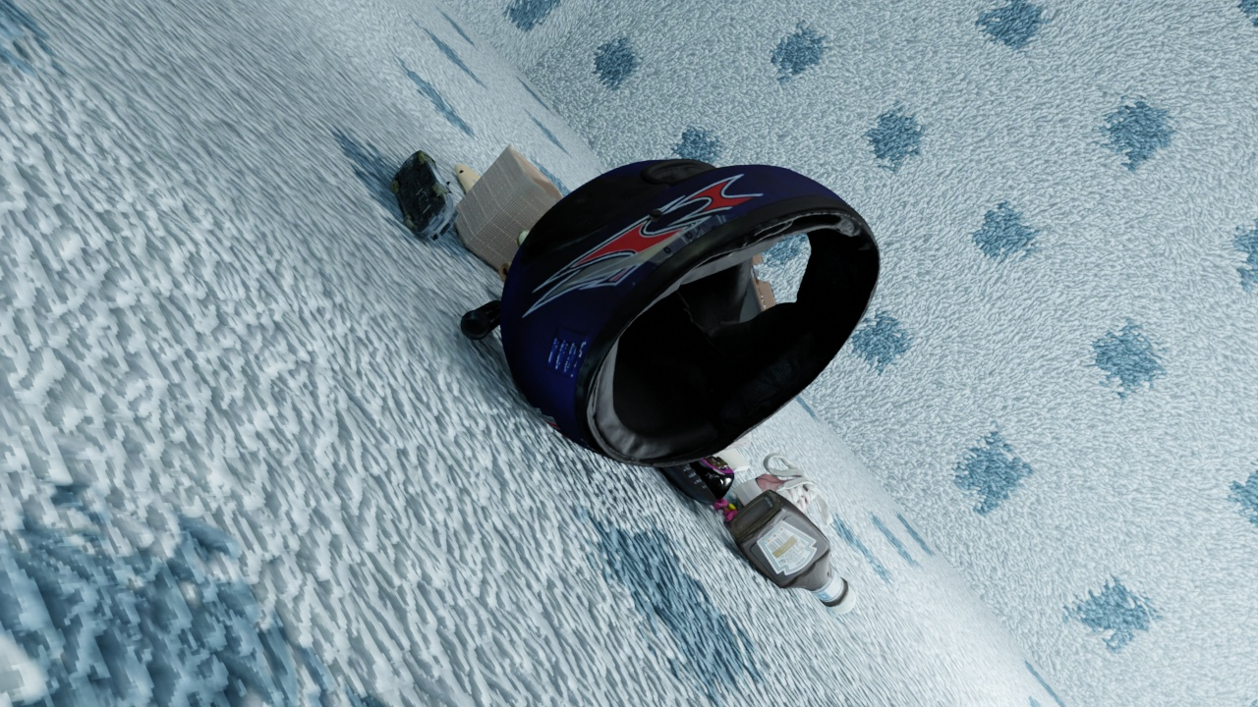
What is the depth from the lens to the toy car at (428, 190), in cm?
93.6
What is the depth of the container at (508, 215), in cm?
105.3
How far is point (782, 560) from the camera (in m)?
0.989
